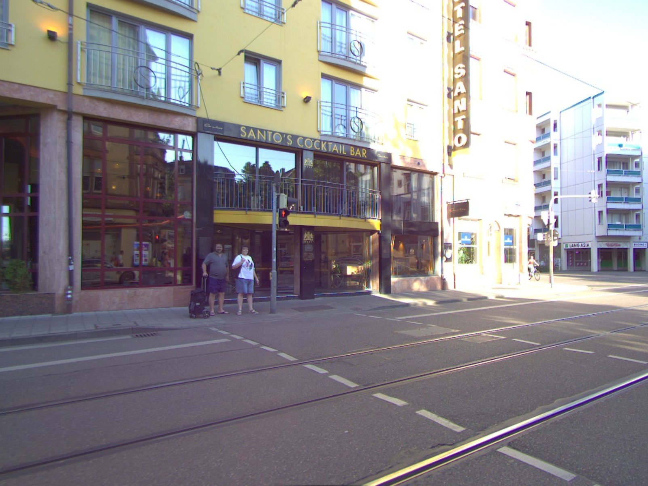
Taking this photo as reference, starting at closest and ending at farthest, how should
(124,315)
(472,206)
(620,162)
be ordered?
(124,315)
(472,206)
(620,162)

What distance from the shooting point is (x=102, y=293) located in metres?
10.3

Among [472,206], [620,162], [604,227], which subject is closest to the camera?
[472,206]

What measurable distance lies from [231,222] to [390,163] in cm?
685

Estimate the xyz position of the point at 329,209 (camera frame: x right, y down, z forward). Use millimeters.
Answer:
(197, -1159, 14593)

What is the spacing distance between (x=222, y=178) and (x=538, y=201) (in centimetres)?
4939

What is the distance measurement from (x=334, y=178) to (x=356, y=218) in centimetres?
172

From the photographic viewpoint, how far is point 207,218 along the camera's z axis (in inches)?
463

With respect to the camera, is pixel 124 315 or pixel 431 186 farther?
pixel 431 186

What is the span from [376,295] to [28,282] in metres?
10.1

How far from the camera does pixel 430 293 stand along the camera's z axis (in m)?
14.7

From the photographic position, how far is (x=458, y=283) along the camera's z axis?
18050 mm

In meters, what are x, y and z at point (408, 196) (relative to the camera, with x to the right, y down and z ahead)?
(3.57, -1.89, 16.78)

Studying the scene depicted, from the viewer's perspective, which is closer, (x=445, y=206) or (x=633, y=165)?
(x=445, y=206)

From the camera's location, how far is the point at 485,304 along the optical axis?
1224 cm

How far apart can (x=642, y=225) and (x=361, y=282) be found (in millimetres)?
44627

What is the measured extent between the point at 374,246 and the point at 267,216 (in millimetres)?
4904

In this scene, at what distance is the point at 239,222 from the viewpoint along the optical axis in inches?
516

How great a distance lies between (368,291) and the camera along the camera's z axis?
1520cm

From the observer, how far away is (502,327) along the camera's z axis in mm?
8370

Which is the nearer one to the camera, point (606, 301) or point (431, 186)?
point (606, 301)

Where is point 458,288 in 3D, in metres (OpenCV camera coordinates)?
(5.64, 1.83, 16.63)

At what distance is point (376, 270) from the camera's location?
51.2 ft
